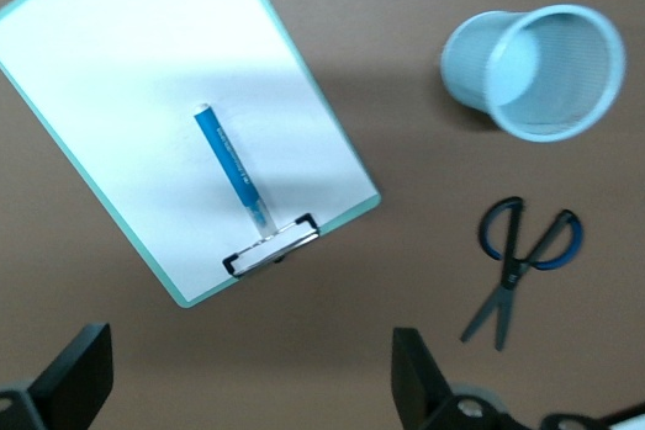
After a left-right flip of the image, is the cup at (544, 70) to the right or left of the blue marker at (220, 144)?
Left
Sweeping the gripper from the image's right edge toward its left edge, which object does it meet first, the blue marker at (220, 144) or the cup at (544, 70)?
The cup
